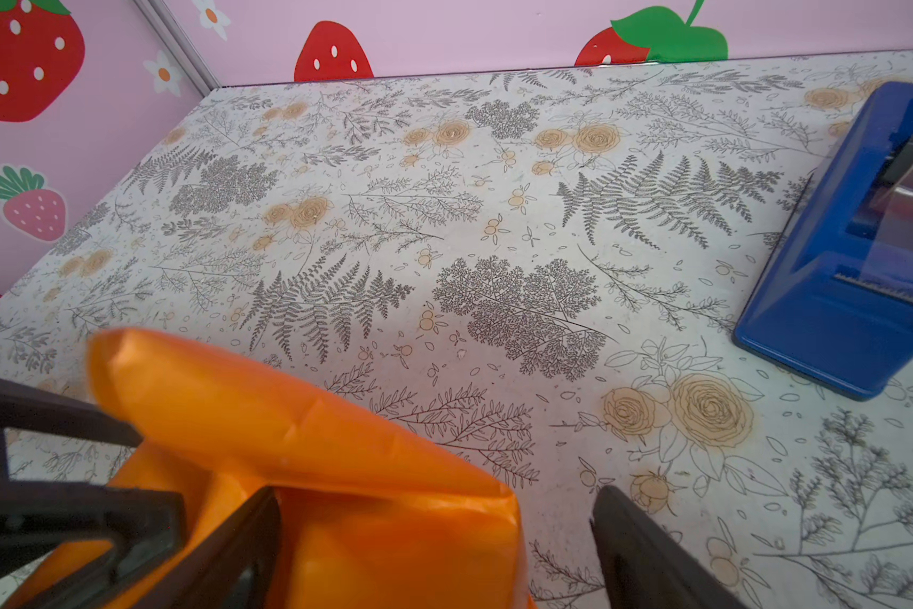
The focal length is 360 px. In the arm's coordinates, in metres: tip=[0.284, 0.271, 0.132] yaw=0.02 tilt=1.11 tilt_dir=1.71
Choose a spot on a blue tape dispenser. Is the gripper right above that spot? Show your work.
Blue tape dispenser: pixel (851, 303)
Going straight down, the gripper lands at: (433, 509)
Offset right in the image ≈ 0.174 m
Offset up in the image ≈ 0.076 m
Image right, in the arm's axes = (cos(yaw), sin(yaw)) = (cos(0.02), sin(0.02)) = (1.000, 0.020)
Image up, in the arm's axes = (-sin(yaw), cos(yaw)) = (-0.020, 1.000)
Move = offset right · image right + offset up · image up = 0.174 · (1.000, 0.020) + 0.076 · (-0.020, 1.000) = (0.172, 0.079) m
Goal = tip + move = (0.284, 0.271) + (0.172, 0.079) = (0.456, 0.350) m
Length of the move = √(0.172² + 0.079²) = 0.189 m
Lined up (within 0.02 m)? 0.189 ≥ 0.02, so no
